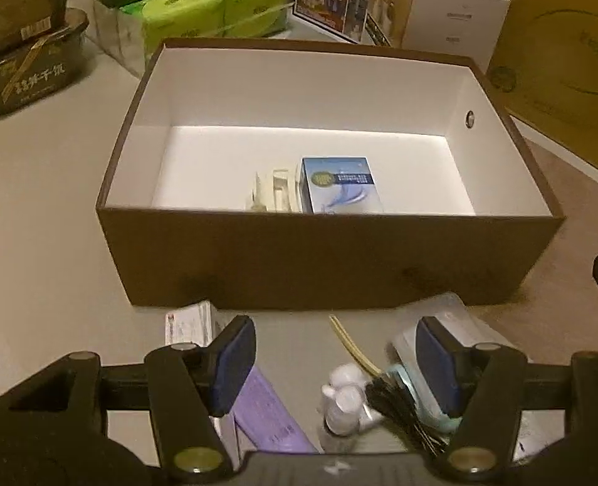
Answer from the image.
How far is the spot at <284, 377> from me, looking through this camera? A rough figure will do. 35 centimeters
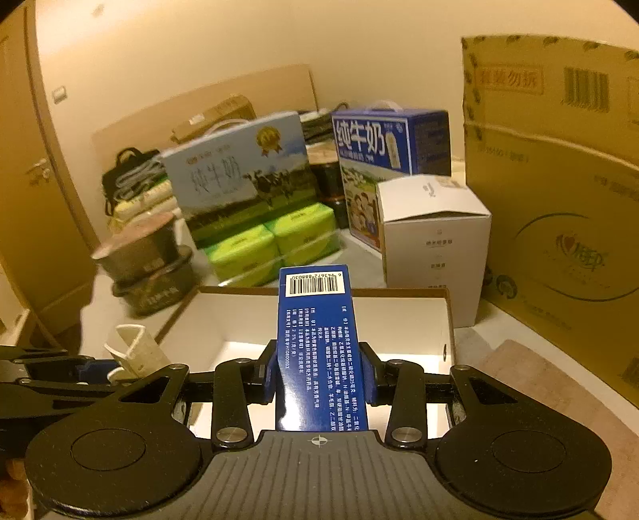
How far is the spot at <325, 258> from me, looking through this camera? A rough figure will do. 63 centimeters
